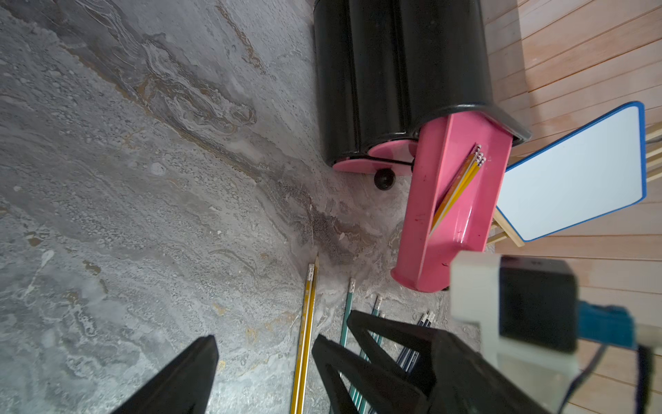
Say which is more distant from the camera: the spot at pixel (161, 157) or the spot at pixel (202, 13).
I think the spot at pixel (202, 13).
Pick the nearer of the spot at pixel (333, 233) and the spot at pixel (587, 180).
Should be the spot at pixel (333, 233).
Compute the norm of the vector from the spot at pixel (202, 13) to the spot at pixel (333, 233).
roughly 0.259 meters
